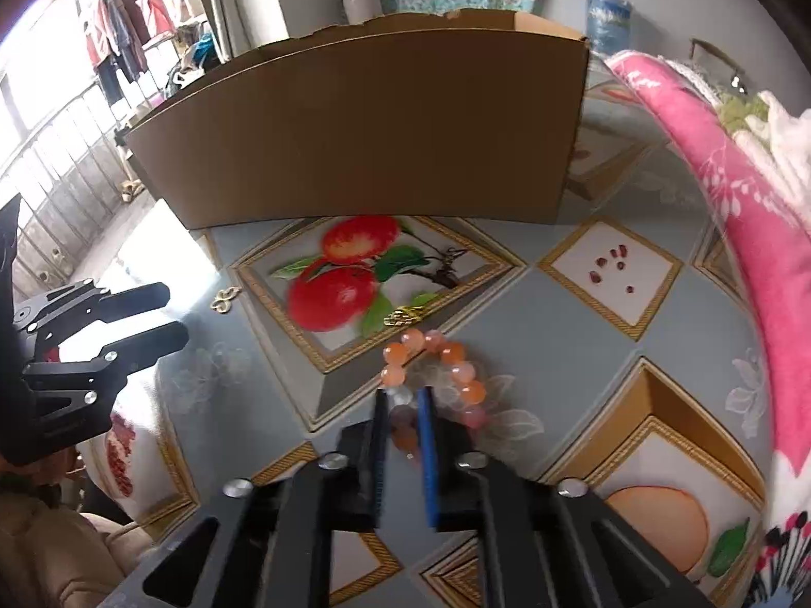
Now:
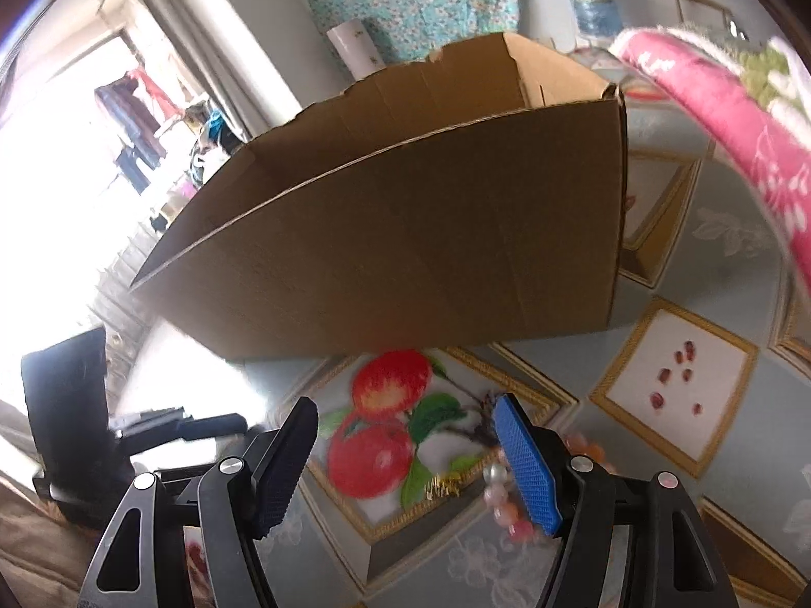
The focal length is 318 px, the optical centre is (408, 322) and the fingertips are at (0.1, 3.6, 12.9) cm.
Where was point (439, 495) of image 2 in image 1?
[399, 323]
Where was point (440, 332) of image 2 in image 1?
[410, 204]
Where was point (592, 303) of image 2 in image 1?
[544, 202]
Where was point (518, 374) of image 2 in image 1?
[476, 239]
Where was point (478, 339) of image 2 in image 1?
[444, 213]
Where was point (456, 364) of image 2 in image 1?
[422, 227]
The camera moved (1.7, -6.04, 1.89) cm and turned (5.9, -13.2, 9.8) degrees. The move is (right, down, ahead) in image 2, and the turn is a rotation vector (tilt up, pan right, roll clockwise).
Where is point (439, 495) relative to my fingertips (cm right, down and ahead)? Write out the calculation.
In image 1: (399, 323)
Lens distortion: too large to triangulate
Depth by eye ≈ 12.1 cm
Right of the camera ≈ 1.3 cm
Down from the camera ≈ 7.4 cm
From the fingertips = (right, down, depth) - fingertips = (1.3, 7.4, 12.1) - (0.1, 3.6, 12.9) = (1.2, 3.8, -0.8) cm
Between the fingers? no
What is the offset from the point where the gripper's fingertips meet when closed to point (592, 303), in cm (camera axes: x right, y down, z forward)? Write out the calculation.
In image 1: (544, 202)
Lens distortion: too large to triangulate
Depth by eye ≈ 11.2 cm
Right of the camera ≈ 7.4 cm
Down from the camera ≈ -0.8 cm
From the fingertips = (right, down, depth) - fingertips = (7.4, -0.8, 11.2) - (0.1, 3.6, 12.9) = (7.3, -4.4, -1.7) cm
Between the fingers? no
